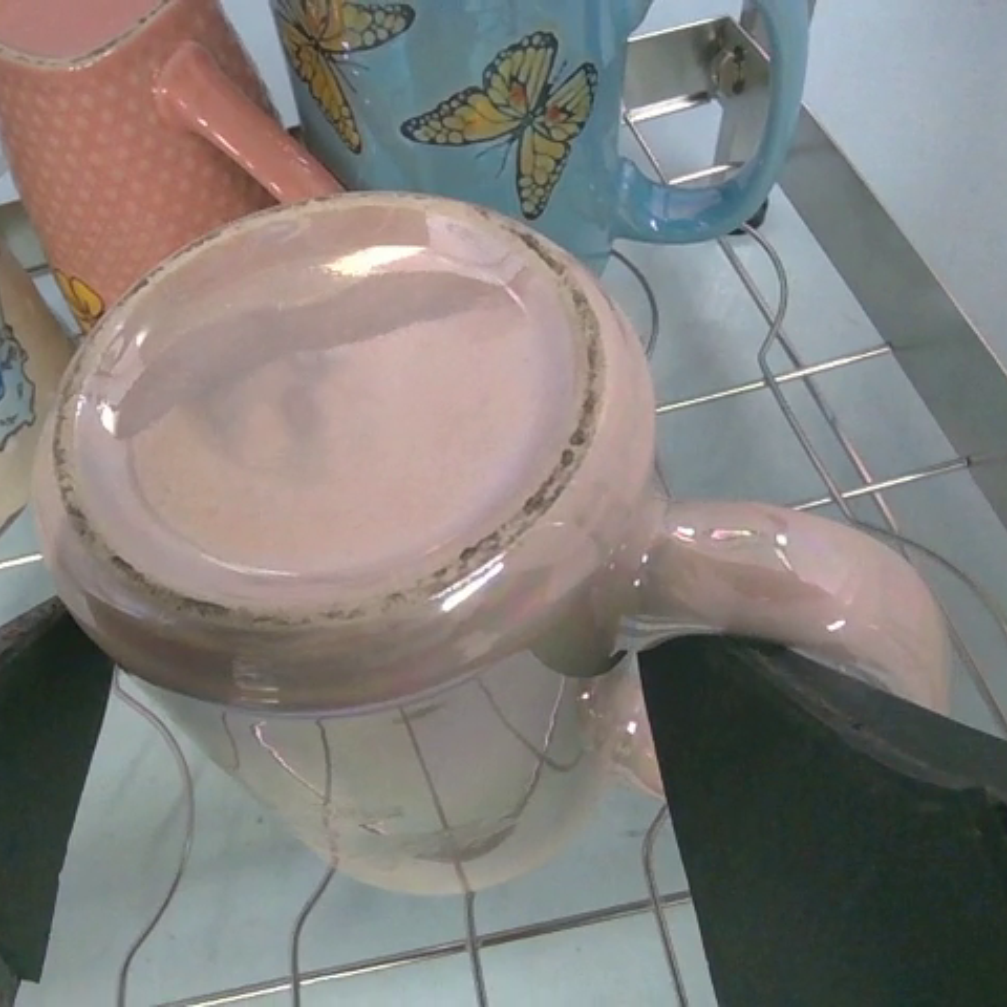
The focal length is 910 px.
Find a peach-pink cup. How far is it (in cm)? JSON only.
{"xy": [150, 147], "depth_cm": 20.9}
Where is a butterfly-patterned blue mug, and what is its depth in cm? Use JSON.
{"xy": [458, 93], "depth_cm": 19.8}
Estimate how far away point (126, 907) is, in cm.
24.3
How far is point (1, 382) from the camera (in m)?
0.24
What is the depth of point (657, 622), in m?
0.12
